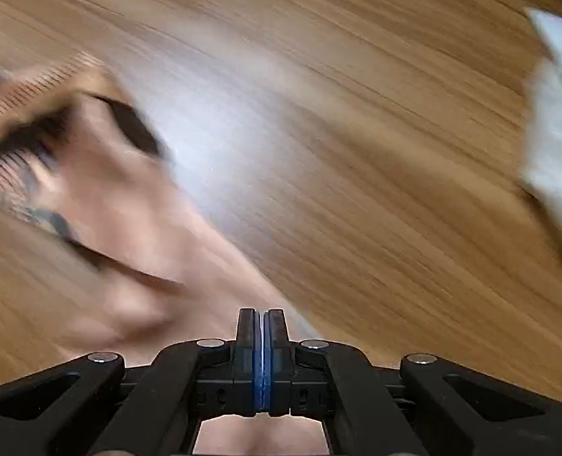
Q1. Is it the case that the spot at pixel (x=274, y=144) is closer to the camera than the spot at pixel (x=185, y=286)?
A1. No.

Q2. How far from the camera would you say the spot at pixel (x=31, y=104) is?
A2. 9.4 in.

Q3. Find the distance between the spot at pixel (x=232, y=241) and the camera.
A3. 9.2 in.

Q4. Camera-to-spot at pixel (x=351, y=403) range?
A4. 3.0 in.

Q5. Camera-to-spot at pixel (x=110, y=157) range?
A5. 9.4 in.

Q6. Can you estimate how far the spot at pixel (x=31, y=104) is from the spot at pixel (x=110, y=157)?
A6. 2.3 in.

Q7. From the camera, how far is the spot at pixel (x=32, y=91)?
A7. 9.6 in.

